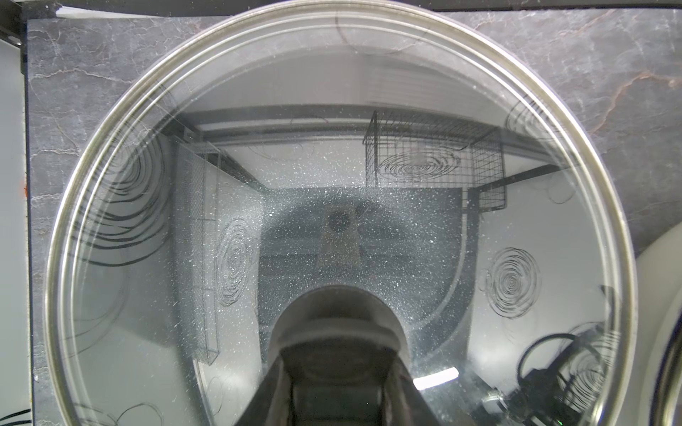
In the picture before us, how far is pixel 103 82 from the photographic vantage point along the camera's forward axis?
22.7 centimetres

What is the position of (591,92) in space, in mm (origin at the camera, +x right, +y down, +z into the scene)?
(226, -104, 212)

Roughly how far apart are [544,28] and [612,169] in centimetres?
13.4

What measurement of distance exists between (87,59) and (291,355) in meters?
0.327

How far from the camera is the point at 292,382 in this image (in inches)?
2.94

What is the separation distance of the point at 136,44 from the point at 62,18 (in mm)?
79

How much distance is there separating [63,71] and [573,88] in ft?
1.560

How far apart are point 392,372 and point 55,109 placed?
35.7 cm

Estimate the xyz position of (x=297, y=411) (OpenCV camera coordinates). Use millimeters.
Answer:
(-12, 55, 71)

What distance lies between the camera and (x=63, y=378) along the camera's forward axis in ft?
0.384

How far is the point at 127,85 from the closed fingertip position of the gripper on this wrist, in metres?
0.292

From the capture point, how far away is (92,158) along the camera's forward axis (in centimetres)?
12.1

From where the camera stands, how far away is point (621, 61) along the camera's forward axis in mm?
211

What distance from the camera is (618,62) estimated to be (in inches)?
8.31

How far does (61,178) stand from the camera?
22.9 cm

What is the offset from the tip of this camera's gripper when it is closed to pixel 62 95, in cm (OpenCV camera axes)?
(-26.5, -15.9, 13.3)

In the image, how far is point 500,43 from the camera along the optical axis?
214 millimetres

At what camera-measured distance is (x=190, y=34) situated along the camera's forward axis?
223mm

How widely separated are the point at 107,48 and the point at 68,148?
0.097 m

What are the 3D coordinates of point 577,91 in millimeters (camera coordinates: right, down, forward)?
(214, -105, 213)
